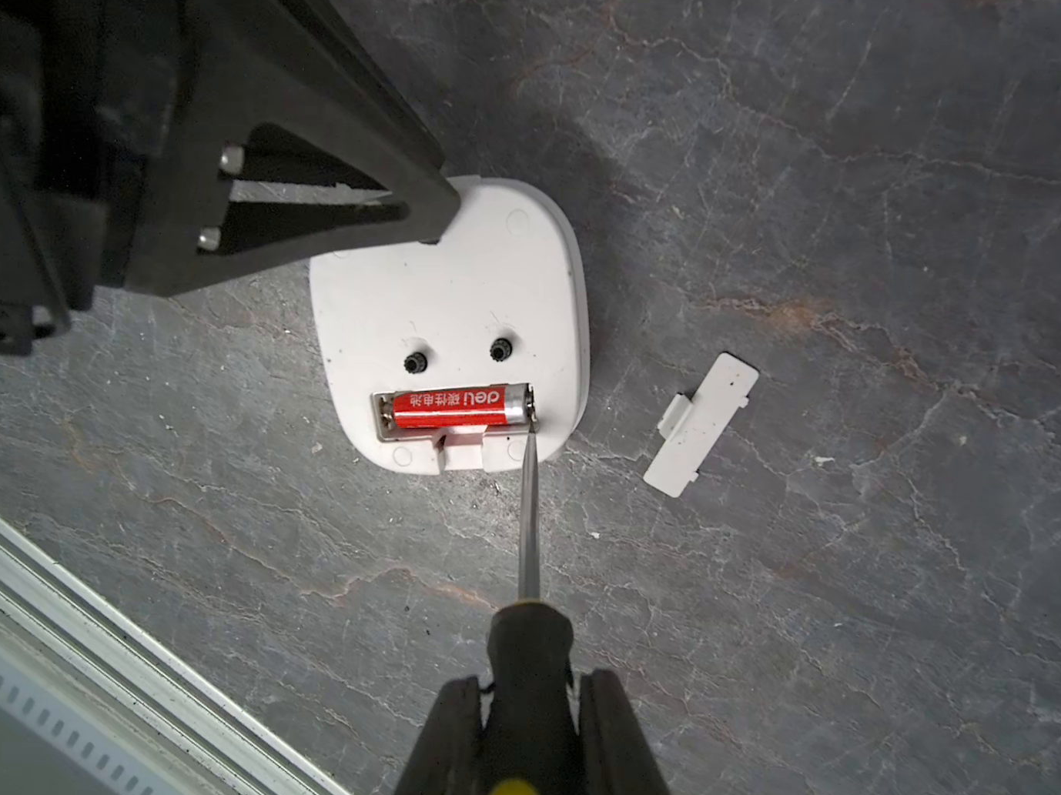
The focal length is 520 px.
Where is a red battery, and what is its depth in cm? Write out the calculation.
Location: (480, 406)
Edge pixels: (385, 412), (529, 403)
Size in pixels = √((529 − 385)² + (412 − 403)²) = 144 px
Actual size ≈ 5.2 cm
Depth = focal length × actual size ÷ size in pixels = 520 × 5.2 ÷ 144 = 18.8 cm
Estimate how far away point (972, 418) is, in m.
0.197
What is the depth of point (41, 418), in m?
0.254
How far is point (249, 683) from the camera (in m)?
0.290
